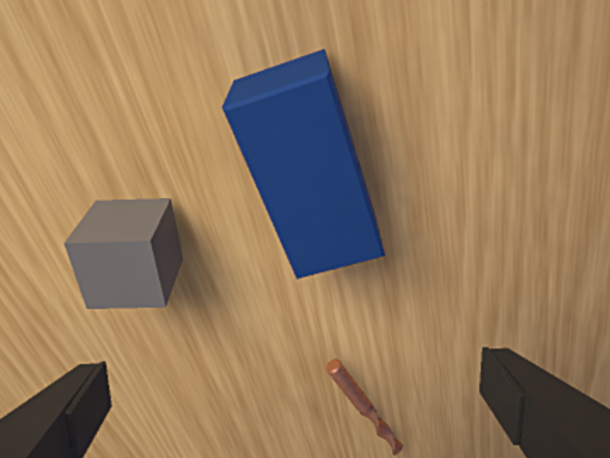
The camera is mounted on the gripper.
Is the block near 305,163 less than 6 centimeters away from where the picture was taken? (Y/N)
N.
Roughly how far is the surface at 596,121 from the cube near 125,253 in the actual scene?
14.5 centimeters.
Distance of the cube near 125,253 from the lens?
14.1 centimeters.
